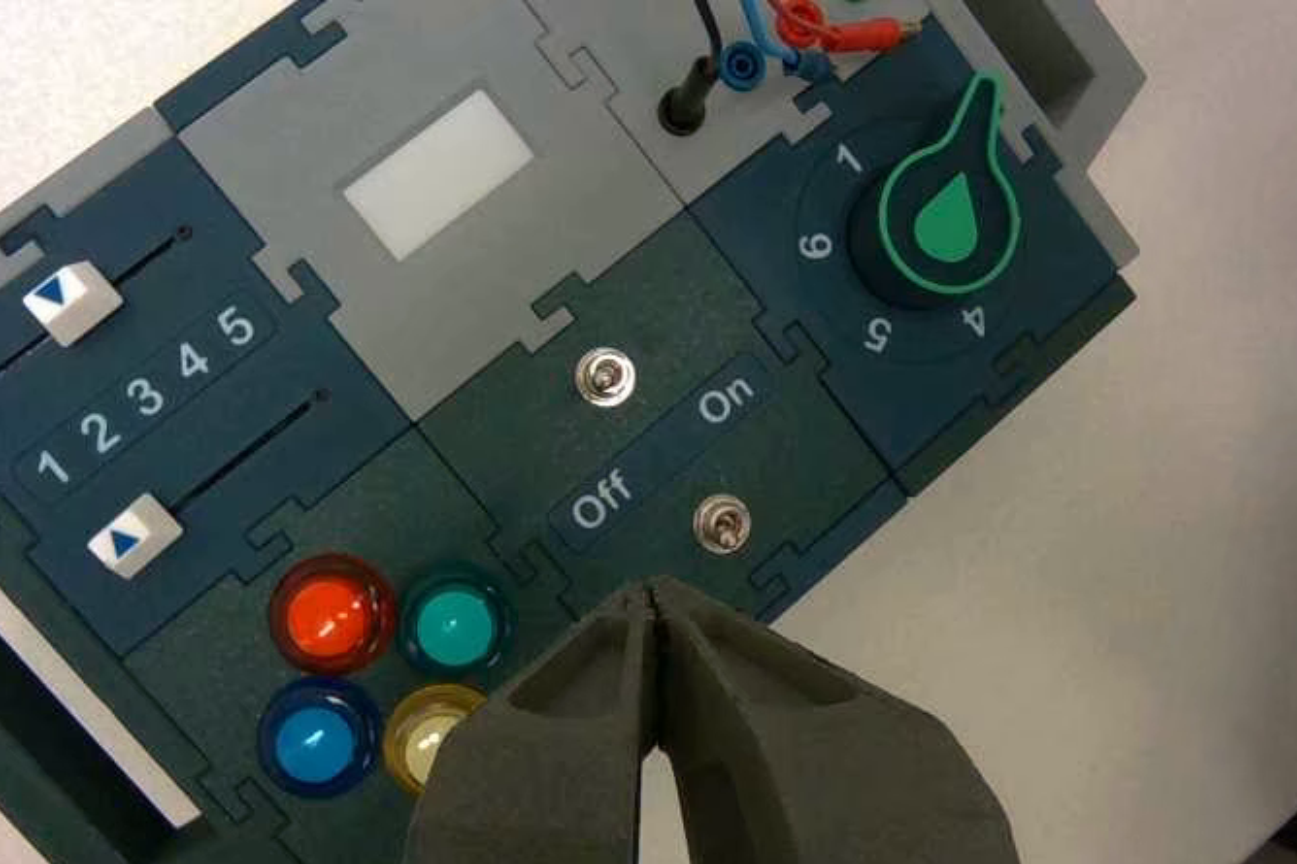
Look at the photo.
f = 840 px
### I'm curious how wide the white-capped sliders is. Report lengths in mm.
approx. 18 mm

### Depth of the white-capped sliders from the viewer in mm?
approx. 204 mm

